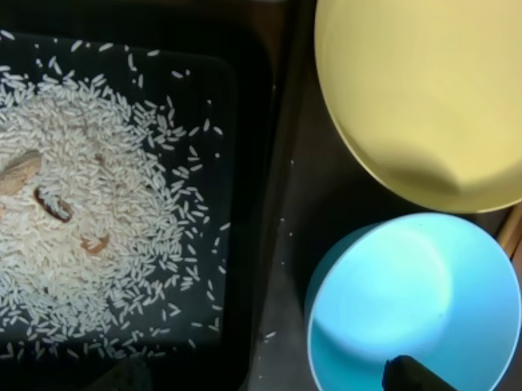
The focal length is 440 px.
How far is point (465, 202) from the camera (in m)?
0.254
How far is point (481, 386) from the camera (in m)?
0.243
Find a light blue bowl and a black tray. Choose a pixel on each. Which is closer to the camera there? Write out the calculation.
Light blue bowl: at (414, 294), depth: about 27.0 cm
Black tray: at (191, 24), depth: about 22.0 cm
Depths: 22.0 < 27.0
Closer: black tray
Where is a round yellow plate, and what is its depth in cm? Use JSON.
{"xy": [467, 67], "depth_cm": 25.3}
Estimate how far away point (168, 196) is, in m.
0.233
